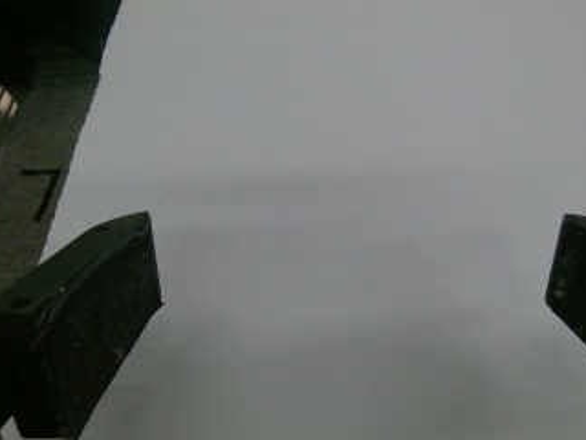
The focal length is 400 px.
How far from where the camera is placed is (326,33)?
0.23 meters

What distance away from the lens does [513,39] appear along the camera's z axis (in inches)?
8.86

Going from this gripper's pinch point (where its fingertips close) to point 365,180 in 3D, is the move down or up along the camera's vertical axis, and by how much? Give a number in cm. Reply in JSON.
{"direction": "up", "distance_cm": 2.4}

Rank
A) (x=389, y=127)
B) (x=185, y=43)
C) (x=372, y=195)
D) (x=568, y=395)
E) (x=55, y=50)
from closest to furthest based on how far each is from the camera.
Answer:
(x=568, y=395) → (x=372, y=195) → (x=389, y=127) → (x=185, y=43) → (x=55, y=50)

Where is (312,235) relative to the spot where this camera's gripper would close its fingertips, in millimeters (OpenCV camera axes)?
(-7, -2, 40)

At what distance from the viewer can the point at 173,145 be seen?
18.2 cm

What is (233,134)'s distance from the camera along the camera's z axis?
186 mm

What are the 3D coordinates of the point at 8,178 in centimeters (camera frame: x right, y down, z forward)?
(-84.3, -12.2, 121.0)

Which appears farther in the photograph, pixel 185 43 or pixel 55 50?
pixel 55 50

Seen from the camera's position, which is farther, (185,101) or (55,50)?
(55,50)

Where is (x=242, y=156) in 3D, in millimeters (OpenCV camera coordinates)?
(-22, -28, 177)

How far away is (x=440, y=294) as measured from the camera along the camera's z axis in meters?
0.14

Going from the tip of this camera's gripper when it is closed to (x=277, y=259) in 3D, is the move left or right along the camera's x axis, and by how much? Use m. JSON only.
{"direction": "left", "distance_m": 0.021}

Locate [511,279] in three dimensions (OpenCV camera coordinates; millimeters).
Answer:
(79, 21, 139)

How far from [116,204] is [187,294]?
0.175 ft

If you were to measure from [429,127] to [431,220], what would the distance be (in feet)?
0.18

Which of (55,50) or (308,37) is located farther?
(55,50)

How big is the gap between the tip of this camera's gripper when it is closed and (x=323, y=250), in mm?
36

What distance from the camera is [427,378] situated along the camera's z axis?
4.79 inches

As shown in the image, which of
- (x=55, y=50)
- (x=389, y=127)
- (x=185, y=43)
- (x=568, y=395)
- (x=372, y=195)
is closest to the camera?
(x=568, y=395)

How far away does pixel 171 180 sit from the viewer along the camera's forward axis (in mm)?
171

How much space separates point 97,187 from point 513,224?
170 mm

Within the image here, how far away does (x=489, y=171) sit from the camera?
0.553ft

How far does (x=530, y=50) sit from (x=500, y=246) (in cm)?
14.0

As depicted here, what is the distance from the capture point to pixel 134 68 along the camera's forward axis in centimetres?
21.6

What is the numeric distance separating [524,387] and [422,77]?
0.15 metres

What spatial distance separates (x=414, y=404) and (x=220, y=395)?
2.32 inches
